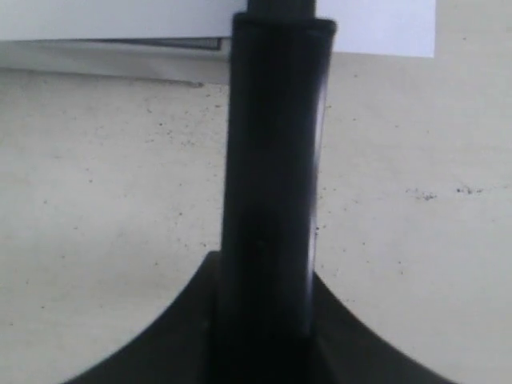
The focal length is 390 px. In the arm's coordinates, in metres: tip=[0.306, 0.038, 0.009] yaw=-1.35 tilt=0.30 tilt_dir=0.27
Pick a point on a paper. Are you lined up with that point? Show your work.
Paper: pixel (382, 27)
Spot straight below the gripper: (253, 279)
Offset right in the image ≈ 0.035 m
Offset up in the image ≈ 0.075 m
Image right, in the arm's axes = (cos(yaw), sin(yaw)) = (cos(-1.35), sin(-1.35)) = (0.219, -0.976)
Image up, in the arm's axes = (-sin(yaw), cos(yaw)) = (0.976, 0.219)
Move = offset right × image right + offset up × image up = 0.035 × (0.219, -0.976) + 0.075 × (0.976, 0.219) = (0.081, -0.018) m
Goal = tip + move = (0.306, 0.038) + (0.081, -0.018) = (0.387, 0.020) m
Length of the move = √(0.081² + (-0.018)²) = 0.083 m
Lined up (within 0.02 m)? 0.083 ≥ 0.02, so no
